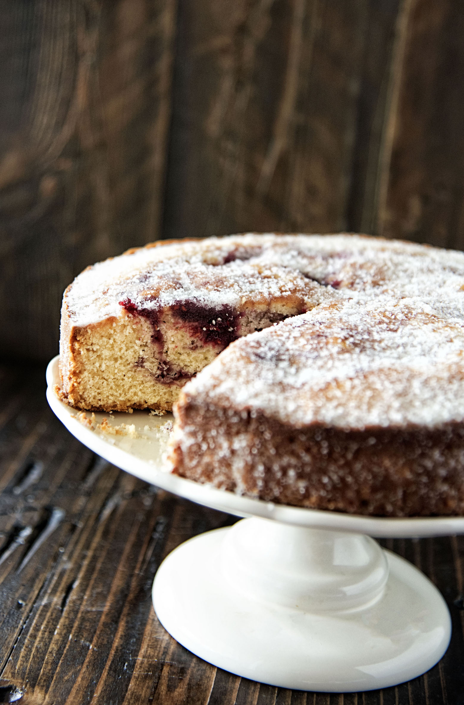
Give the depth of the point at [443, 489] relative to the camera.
39.1 centimetres
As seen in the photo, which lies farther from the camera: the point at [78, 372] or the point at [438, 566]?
The point at [438, 566]
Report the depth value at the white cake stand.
47.7 centimetres
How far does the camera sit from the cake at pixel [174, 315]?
45.9 centimetres
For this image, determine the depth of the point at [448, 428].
38.3 centimetres
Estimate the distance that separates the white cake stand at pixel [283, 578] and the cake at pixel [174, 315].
13.4 centimetres
